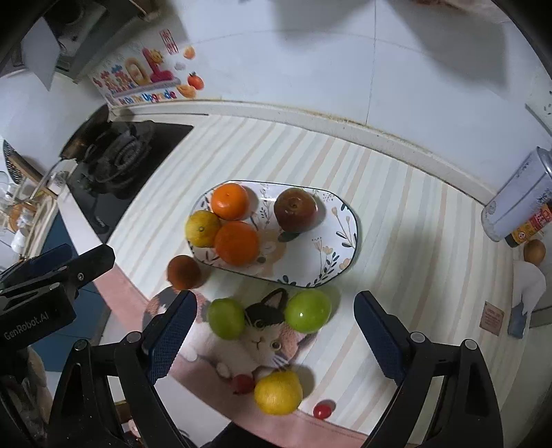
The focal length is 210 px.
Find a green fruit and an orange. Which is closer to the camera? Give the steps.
Green fruit: at (307, 312), depth ≈ 23.8 cm
Orange: at (236, 241), depth ≈ 28.5 cm
Compare the depths: 23.8 < 28.5
Closer to the camera: green fruit
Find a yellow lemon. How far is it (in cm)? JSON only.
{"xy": [278, 394], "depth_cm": 19.9}
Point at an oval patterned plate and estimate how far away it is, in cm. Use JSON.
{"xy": [313, 257], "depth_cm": 30.8}
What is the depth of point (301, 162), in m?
0.393
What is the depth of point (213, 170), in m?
0.425
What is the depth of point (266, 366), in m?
0.262
